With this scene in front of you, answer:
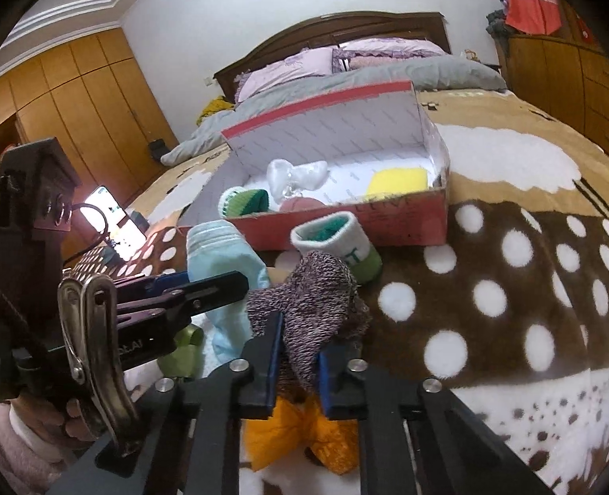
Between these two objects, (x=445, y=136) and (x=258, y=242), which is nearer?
(x=258, y=242)

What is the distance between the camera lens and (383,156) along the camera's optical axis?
0.275 m

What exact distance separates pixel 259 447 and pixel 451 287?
0.151m

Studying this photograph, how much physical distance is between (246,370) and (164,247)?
0.321 metres

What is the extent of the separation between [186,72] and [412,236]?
110.02 inches

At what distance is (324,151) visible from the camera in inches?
12.44

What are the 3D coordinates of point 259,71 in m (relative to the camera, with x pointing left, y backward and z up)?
(0.310, -1.390, 1.252)

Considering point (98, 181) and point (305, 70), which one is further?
point (98, 181)

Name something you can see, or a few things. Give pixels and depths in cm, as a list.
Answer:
- rolled green-and-white sock (339, 247): 15.0 cm
- speckled grey sock (312, 319): 10.2 cm

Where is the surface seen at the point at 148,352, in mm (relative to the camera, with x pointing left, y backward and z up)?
(62, -77, -41)

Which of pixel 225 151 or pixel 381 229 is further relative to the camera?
pixel 225 151

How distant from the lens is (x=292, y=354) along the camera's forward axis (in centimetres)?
9.4

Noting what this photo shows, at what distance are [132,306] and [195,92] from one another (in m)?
2.762

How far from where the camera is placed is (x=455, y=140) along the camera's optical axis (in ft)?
0.948

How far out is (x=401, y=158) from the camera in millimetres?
258

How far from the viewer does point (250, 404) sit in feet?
0.203

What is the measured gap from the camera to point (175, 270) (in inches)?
10.87

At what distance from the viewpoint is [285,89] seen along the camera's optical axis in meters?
1.124
